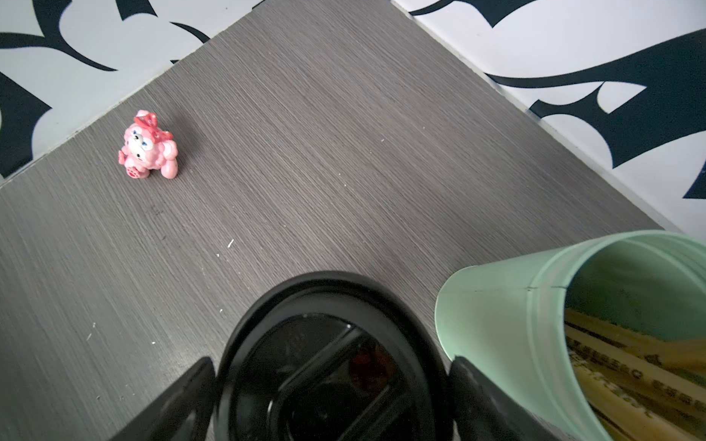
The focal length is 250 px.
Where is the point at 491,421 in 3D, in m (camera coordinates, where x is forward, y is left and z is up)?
(0.073, -0.038, -0.052)

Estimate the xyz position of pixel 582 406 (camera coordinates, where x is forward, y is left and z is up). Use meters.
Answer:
(0.112, -0.095, -0.072)

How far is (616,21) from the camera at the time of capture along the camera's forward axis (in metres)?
0.261

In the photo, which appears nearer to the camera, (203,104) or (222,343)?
(222,343)

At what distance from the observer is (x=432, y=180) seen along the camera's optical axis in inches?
12.32

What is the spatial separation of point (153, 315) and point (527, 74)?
516 mm

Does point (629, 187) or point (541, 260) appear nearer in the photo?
point (541, 260)

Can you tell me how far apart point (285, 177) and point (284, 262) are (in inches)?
3.78

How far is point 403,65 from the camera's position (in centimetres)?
35.9

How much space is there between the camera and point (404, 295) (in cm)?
27.1

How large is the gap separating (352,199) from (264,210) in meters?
0.102

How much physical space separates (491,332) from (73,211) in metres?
0.440

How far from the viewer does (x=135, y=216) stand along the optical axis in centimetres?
28.1

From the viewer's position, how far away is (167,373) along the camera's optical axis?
0.240 meters

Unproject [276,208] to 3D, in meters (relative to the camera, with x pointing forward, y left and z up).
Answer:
(0.291, 0.090, 0.012)

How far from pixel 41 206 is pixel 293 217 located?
0.995 ft

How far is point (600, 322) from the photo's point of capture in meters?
0.175

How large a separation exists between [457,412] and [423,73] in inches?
14.54

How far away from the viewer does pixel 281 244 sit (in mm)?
280

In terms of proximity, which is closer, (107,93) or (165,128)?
(165,128)

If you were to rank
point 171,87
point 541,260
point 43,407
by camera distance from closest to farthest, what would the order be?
point 541,260 < point 43,407 < point 171,87

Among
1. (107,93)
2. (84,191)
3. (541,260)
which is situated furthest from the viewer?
(107,93)

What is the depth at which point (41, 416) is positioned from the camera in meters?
0.225
